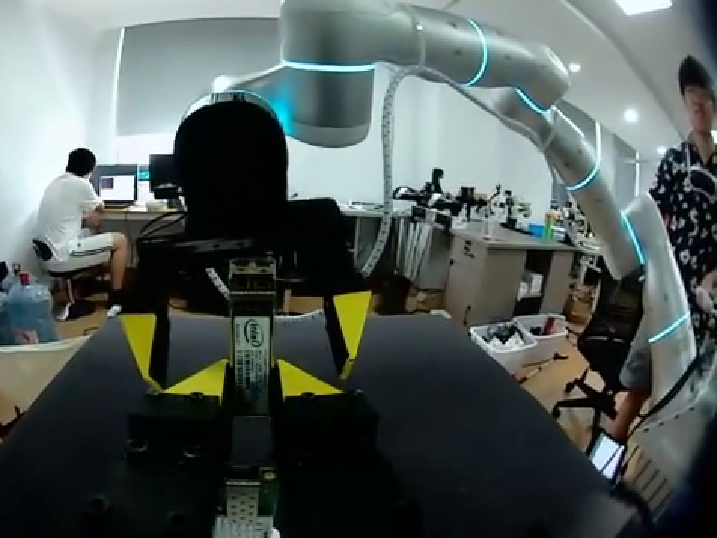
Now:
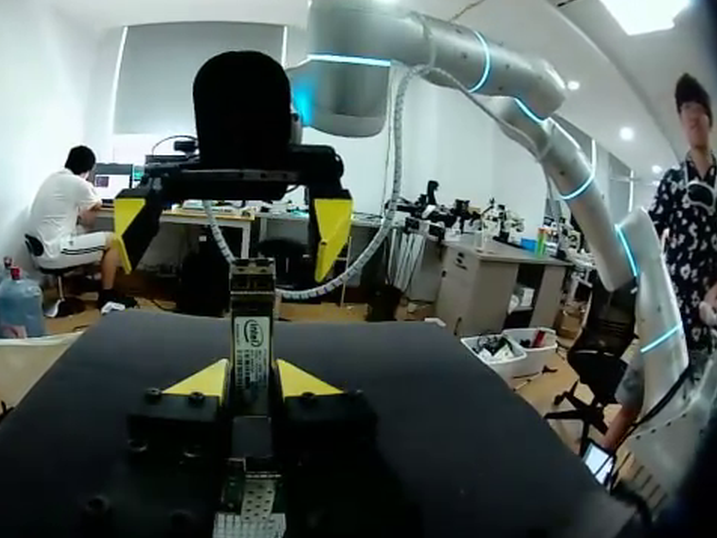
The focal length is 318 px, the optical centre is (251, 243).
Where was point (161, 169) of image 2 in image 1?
moved
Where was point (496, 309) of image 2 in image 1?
[505, 297]
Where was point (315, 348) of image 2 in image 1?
[316, 347]
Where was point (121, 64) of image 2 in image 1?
[120, 66]
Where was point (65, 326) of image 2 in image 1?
[76, 328]
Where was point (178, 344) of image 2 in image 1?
[181, 345]
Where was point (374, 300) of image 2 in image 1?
[383, 291]
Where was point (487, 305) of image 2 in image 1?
[496, 292]
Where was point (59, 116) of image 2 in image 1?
[60, 121]
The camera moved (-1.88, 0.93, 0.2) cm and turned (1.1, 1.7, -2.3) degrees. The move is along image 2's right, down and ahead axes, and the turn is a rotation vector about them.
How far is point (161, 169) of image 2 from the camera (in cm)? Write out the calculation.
In image 1: it moved, so can't triangulate
Estimated depth ≈ 21.1 cm
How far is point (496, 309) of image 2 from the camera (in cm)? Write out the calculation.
In image 1: (505, 297)
Lens distortion: too large to triangulate
Estimated depth ≈ 151.6 cm
